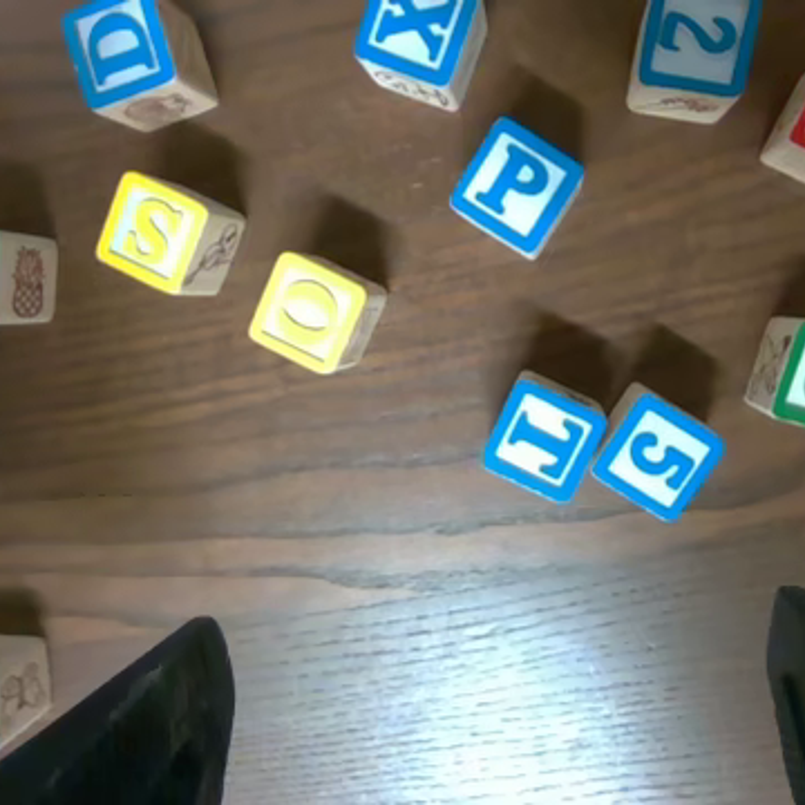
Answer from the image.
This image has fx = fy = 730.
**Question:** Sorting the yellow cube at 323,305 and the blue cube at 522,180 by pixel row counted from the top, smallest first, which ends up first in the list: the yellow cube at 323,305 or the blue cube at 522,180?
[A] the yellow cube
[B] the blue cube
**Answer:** [B] the blue cube

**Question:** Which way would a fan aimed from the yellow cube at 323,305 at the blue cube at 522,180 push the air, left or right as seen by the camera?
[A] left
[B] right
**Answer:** [B] right

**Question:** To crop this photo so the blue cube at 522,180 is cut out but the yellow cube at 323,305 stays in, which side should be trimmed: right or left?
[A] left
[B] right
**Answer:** [B] right

